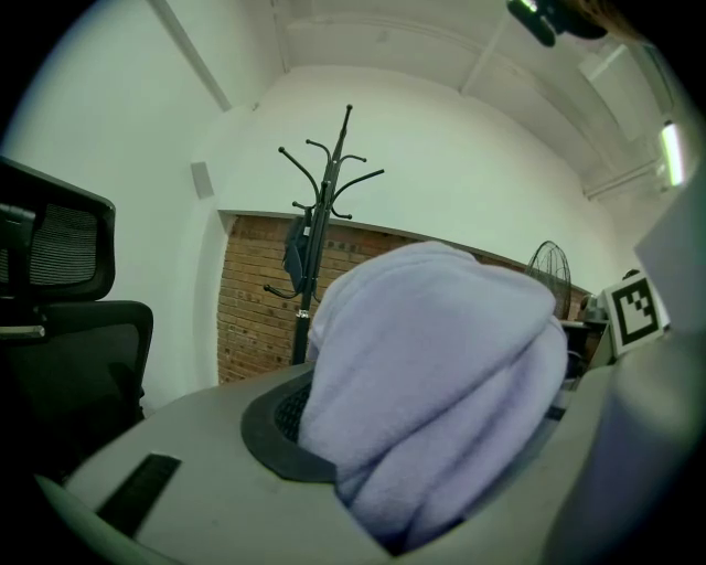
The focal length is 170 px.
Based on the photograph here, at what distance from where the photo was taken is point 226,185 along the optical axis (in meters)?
0.813

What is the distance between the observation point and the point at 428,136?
86.2 centimetres

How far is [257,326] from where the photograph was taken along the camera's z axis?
939mm

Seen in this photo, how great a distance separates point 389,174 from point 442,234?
1.474 ft

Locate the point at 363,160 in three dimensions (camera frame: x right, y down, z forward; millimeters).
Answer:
(38, -555, 670)

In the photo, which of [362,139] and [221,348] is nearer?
[362,139]

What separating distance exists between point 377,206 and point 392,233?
0.170 metres

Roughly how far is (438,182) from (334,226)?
2.237 ft

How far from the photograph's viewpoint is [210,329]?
88.2cm

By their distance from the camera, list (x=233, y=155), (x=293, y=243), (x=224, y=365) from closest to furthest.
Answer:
(x=293, y=243) < (x=233, y=155) < (x=224, y=365)

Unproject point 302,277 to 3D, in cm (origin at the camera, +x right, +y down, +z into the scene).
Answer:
(-16.5, -1.0, 50.9)

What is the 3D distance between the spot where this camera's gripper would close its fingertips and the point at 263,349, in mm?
1085

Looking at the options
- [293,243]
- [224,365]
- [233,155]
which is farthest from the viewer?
[224,365]

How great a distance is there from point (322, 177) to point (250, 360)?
1.219m

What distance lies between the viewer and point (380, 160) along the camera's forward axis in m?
0.845

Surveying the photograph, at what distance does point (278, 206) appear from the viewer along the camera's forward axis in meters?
0.823

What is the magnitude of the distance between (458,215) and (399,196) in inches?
14.34

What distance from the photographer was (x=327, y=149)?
561 mm

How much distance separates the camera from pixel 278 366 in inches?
36.70

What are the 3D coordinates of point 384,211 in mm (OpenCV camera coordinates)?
(154, -368, 835)

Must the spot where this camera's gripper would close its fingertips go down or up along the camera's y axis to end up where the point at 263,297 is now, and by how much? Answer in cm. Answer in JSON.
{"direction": "down", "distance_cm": 4.9}

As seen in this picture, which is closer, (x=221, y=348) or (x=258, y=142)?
(x=258, y=142)

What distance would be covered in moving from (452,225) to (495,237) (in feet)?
1.090

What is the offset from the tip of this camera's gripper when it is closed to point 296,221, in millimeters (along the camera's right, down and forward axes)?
(-212, -260, 431)

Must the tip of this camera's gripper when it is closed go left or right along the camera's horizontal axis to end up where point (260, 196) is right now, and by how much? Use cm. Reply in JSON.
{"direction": "left", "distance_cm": 54.8}

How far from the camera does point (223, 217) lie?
0.888m

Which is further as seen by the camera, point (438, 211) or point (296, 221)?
point (438, 211)
